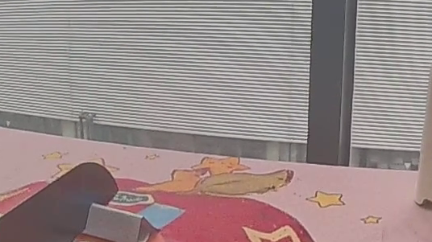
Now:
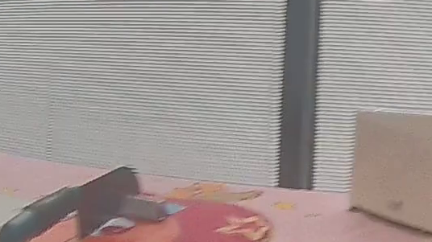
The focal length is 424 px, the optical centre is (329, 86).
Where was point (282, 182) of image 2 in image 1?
[313, 140]
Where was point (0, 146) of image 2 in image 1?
out of view
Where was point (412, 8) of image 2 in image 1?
out of view
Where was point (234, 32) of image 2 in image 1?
out of view
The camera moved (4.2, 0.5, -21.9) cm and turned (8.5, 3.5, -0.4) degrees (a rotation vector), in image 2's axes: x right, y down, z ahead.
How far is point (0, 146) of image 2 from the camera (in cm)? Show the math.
Match in image 1: out of view, so can't triangulate
Depth ≈ 124.3 cm
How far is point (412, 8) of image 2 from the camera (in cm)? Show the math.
Match in image 1: out of view, so can't triangulate
Depth ≈ 109.2 cm
